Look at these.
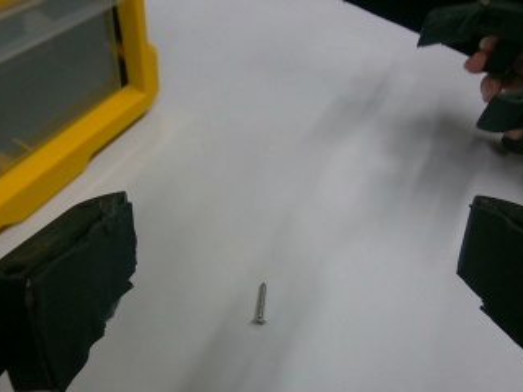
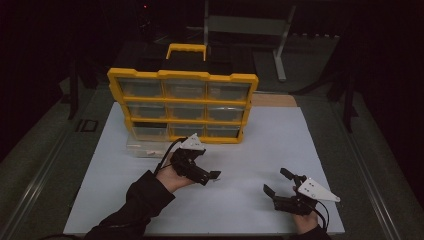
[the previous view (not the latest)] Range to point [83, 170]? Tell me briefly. Approximately 22.5 cm.
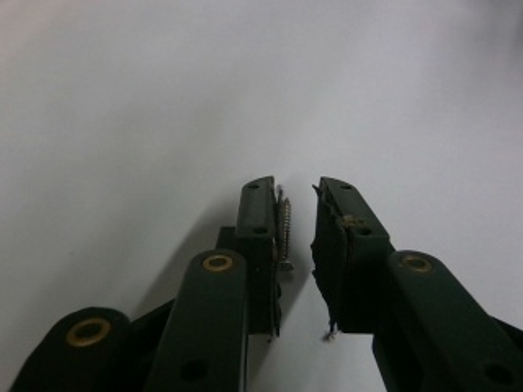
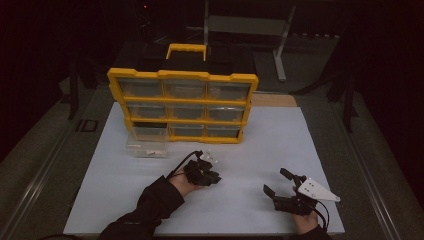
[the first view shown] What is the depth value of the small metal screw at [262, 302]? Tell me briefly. It's 19.8 cm away.
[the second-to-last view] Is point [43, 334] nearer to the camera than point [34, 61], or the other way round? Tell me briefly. Going with point [43, 334].
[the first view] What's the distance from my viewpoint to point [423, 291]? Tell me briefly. Its depth is about 22.4 cm.
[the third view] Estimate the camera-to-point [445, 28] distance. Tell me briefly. Roughly 16.7 cm.
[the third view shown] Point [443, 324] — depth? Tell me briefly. Around 5.5 cm.
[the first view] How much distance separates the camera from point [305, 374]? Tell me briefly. The depth is 18.3 cm.
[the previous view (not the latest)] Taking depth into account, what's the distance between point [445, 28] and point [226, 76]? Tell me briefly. 11.1 cm
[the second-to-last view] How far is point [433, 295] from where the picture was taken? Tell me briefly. Estimated at 6.1 cm.
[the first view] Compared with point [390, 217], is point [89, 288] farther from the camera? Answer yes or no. no
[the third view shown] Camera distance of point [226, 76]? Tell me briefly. 13.3 cm, roughly.
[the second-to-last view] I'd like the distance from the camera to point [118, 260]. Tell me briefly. About 10.3 cm from the camera.
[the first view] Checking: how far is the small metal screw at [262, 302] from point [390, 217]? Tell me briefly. 11.5 cm or so.
